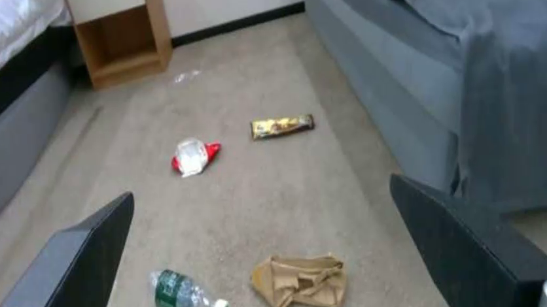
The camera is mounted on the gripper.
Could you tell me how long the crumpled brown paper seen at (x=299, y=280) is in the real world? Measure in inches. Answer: 7.0 inches
